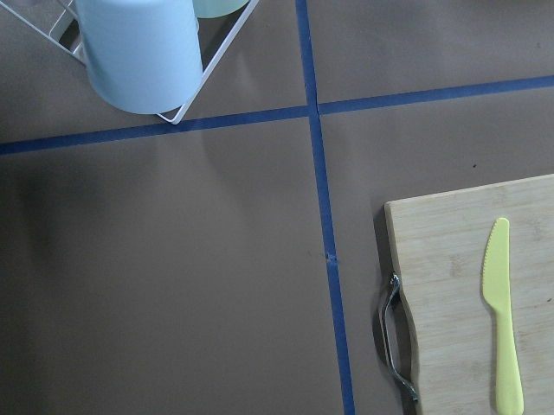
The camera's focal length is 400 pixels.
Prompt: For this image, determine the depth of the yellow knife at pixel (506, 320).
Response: 347 millimetres.

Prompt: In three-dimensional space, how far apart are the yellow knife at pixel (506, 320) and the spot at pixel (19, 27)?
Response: 502 millimetres.

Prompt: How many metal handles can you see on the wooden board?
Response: One metal handle

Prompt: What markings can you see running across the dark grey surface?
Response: Straight blue lines cross the grey surface.

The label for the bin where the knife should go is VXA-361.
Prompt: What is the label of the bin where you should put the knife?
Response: The bin's label is VXA-361.

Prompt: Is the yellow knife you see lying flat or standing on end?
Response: The yellow knife is lying flat.

